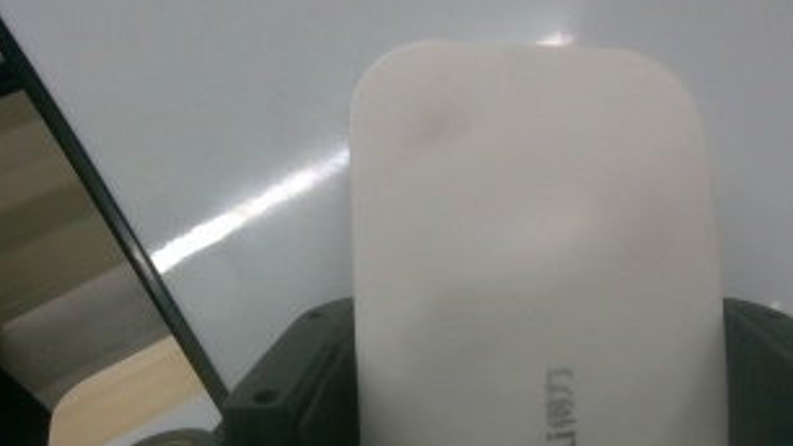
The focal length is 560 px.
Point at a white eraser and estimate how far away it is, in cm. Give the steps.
Pixel: (540, 283)
Endpoints: (359, 332), (721, 321)
Size in pixels = sqrt((721 - 359)^2 + (332 - 321)^2) = 362 px
Real size: about 6.0 cm
Distance = focal length * real size / size in pixels = 560 * 6.0 / 362 = 9.3 cm
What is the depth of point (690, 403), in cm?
9.2
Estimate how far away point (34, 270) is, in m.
1.23
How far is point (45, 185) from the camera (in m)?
1.16
